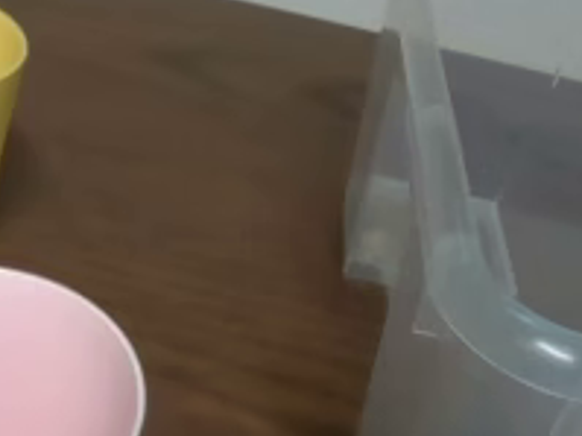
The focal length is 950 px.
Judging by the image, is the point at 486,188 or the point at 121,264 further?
the point at 486,188

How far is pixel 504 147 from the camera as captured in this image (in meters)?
0.446

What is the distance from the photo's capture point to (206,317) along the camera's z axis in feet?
1.199

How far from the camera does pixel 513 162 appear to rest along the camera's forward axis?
45.0 centimetres

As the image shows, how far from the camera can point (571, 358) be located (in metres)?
0.182

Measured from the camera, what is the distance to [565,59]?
0.419 metres

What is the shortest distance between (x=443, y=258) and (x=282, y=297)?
0.193 metres

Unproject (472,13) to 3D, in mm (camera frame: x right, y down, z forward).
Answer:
(79, -89, 408)

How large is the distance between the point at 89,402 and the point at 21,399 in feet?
0.080

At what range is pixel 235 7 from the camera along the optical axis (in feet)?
1.954

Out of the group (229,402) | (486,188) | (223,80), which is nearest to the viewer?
(229,402)

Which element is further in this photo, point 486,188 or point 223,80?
point 223,80

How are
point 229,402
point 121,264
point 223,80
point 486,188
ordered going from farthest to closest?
1. point 223,80
2. point 486,188
3. point 121,264
4. point 229,402

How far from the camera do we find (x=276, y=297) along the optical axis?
385 mm

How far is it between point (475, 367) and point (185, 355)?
177 millimetres

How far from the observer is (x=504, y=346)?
0.182 m

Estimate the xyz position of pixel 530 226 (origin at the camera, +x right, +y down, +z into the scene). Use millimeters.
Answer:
(117, 4, 461)

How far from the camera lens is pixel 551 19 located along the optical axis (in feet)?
1.340

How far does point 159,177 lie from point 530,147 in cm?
17.4

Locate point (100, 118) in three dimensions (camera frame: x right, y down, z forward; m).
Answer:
(-0.091, -0.048, 0.457)

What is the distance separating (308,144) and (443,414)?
28.7cm

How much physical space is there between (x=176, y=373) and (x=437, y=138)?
14.9cm
